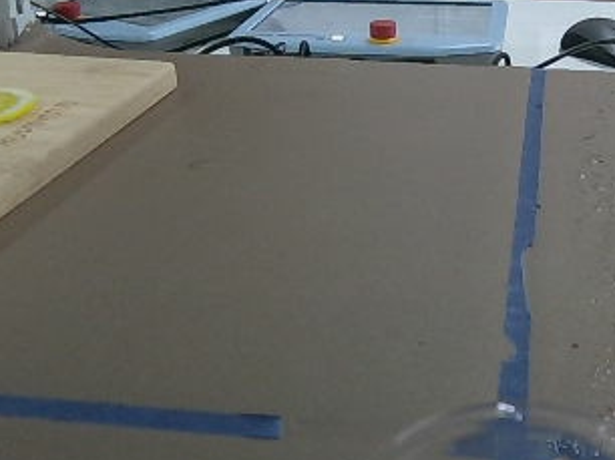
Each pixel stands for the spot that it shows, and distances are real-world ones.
line length the spot at pixel 216,185 to the spot at pixel 433,244 - 4.8 inches
the spot at pixel 15,19 depth (from camera) - 26.7 inches
estimated 3D distance, the spot at pixel 15,19 to the spot at pixel 203,127 - 8.5 inches
